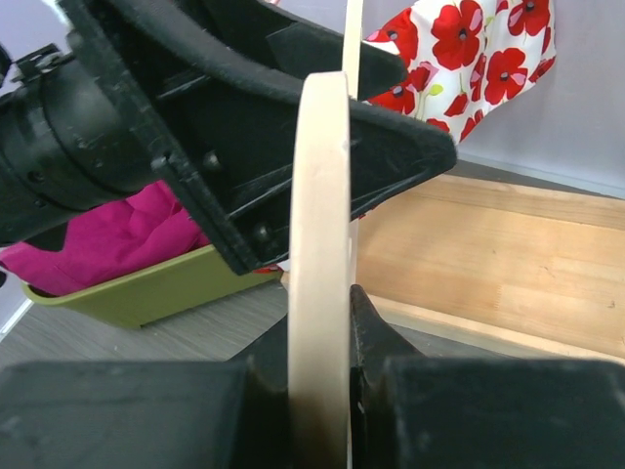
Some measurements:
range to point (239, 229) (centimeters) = 15.0
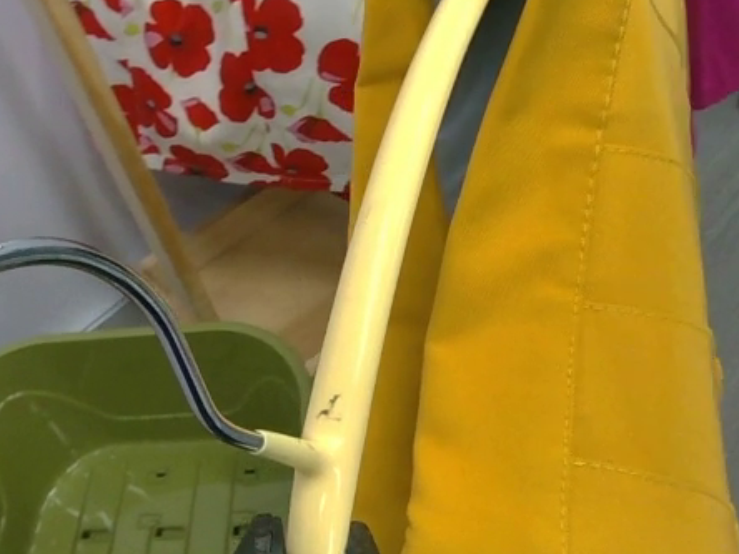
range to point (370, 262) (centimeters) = 11.1
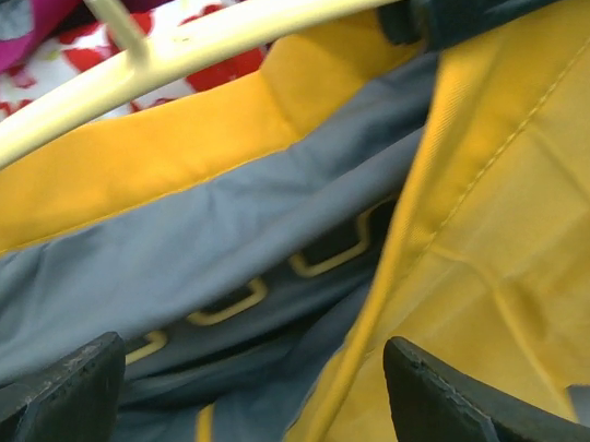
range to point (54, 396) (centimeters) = 9.1
